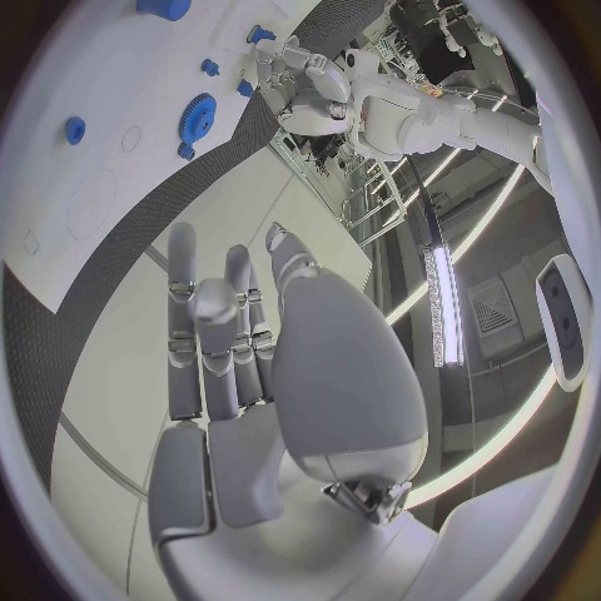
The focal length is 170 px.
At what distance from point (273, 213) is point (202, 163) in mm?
1062

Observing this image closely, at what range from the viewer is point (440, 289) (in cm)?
50.7

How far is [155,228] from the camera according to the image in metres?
0.262

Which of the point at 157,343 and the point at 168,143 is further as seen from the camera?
the point at 157,343

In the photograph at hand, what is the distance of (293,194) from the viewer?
1.309m

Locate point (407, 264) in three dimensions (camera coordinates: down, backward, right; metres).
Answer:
(-0.455, -2.346, 1.791)

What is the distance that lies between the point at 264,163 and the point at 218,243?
61.3cm

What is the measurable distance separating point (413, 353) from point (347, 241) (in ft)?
5.166

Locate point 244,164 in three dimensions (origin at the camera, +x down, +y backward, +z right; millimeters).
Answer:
(-805, -1075, -373)

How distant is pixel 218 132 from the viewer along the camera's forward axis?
9.39 inches

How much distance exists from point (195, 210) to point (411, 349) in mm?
2724

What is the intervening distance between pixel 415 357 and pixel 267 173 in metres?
2.447

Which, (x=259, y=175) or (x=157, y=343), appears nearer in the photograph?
(x=157, y=343)

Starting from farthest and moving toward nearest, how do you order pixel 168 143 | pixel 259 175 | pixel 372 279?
pixel 372 279
pixel 259 175
pixel 168 143

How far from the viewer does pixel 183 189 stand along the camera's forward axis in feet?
0.933

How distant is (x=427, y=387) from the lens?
1663 mm

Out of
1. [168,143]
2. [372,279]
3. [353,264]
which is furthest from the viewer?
[372,279]

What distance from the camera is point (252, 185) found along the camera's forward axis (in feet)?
3.799

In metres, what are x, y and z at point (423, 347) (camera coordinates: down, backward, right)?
(0.505, -1.865, 1.722)

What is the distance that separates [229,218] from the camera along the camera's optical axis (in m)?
1.139

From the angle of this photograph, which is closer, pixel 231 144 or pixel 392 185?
pixel 231 144

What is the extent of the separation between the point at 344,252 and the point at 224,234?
3.702ft

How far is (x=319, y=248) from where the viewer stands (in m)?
1.522
